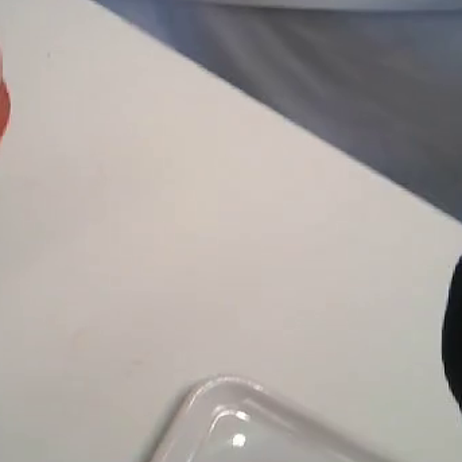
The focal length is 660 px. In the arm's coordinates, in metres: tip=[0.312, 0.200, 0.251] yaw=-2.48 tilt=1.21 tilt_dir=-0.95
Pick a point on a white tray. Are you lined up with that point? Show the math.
White tray: at (239, 445)
Spot straight below the gripper: below the picture
Gap right in the picture ≈ 0.074 m
Gap up in the picture ≈ 0.112 m
Picture right, in the arm's axes = (cos(yaw), sin(yaw)) = (cos(-2.48), sin(-2.48)) = (-0.789, -0.614)
Picture up, in the arm's axes = (-sin(yaw), cos(yaw)) = (0.614, -0.789)
Move = gap right × picture right + gap up × picture up = 0.074 × (-0.789, -0.614) + 0.112 × (0.614, -0.789) = (0.010, -0.134) m
New position = tip + move = (0.312, 0.200) + (0.010, -0.134) = (0.322, 0.066) m
Distance to move = √(0.010² + (-0.134)²) = 0.134 m
Lined up (within 0.02 m)? 0.134 ≥ 0.02, so no
